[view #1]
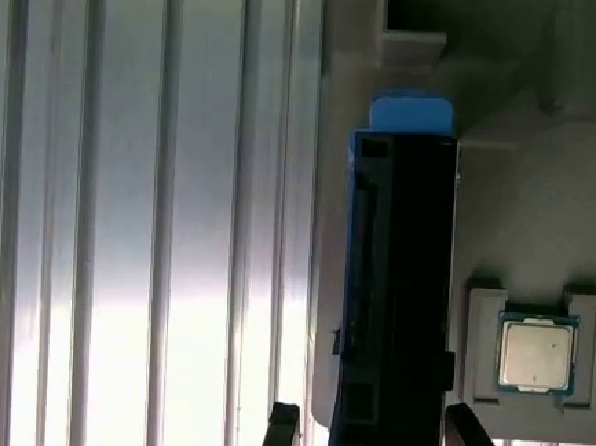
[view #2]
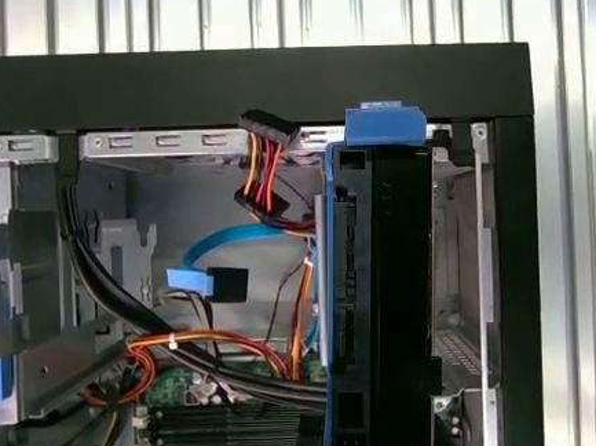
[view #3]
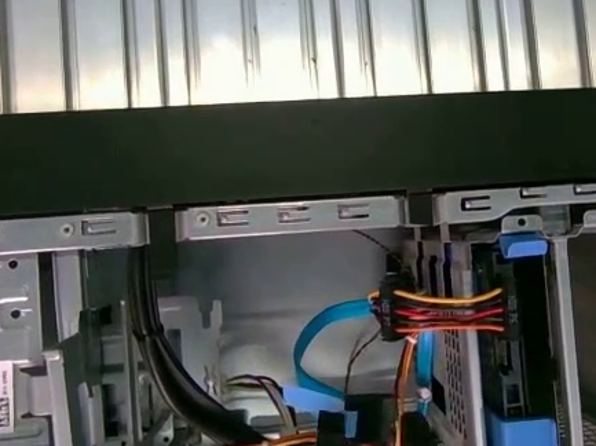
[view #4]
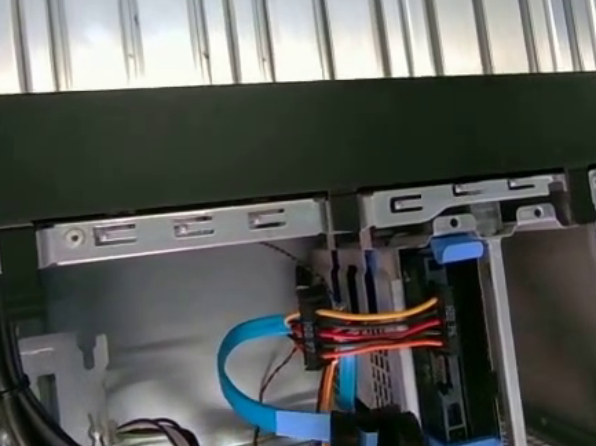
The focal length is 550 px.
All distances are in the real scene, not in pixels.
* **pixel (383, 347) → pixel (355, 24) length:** 0.250 meters.
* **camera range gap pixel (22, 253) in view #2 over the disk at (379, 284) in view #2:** 0.155 meters.
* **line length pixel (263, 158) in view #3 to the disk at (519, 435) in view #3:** 0.147 meters.
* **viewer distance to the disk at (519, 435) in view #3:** 0.210 meters.
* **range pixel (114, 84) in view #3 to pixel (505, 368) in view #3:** 0.301 meters.
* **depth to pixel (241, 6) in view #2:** 0.431 meters.
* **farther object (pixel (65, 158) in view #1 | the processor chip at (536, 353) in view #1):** Pixel (65, 158) in view #1.
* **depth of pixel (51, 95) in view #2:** 0.260 meters.
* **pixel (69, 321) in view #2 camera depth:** 0.327 meters.
